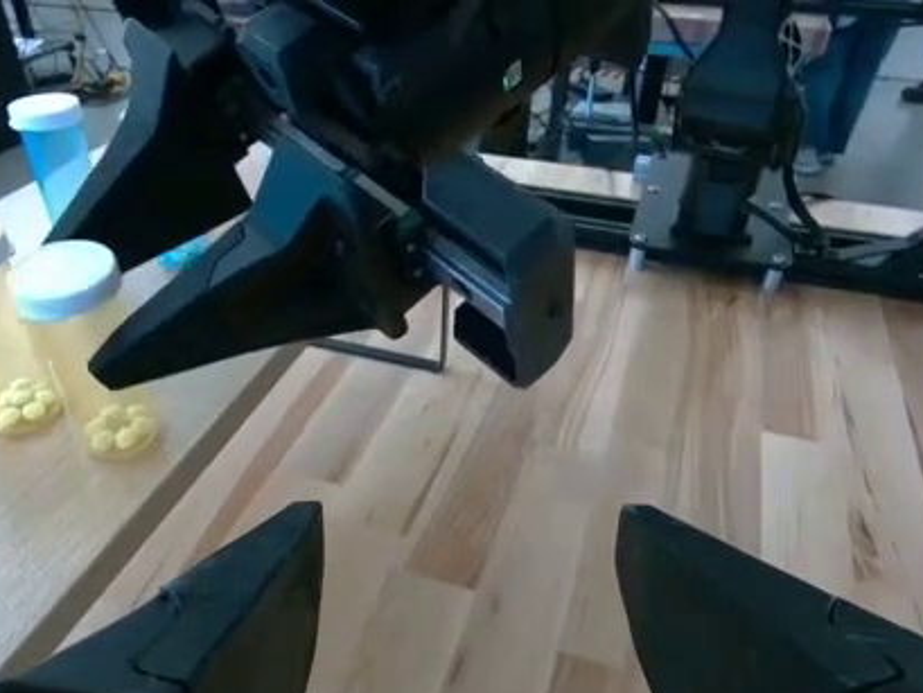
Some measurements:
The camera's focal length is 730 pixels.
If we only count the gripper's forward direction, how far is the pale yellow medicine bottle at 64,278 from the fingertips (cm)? Roughly 8.8 cm ahead of the tips.
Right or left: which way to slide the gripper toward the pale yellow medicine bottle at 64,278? I'm going with left.
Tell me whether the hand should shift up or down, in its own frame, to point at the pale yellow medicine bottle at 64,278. Go up.
